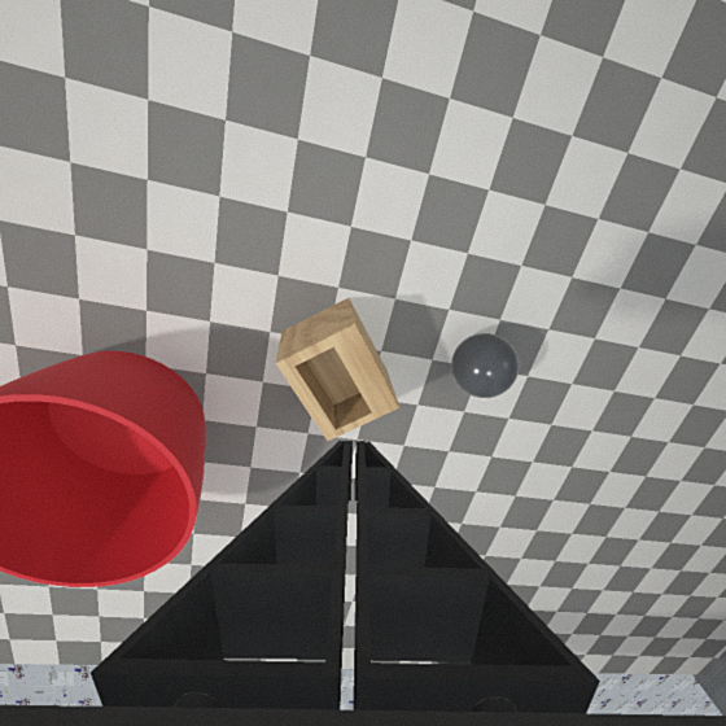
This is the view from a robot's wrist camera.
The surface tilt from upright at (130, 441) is 90 degrees.
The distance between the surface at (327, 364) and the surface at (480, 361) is 9.5 cm.
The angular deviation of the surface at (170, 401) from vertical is 11 degrees.
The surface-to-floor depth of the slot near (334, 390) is 2.8 cm.
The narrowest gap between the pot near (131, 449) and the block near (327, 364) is 6.3 cm.
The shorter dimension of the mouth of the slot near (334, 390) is 2.5 cm.
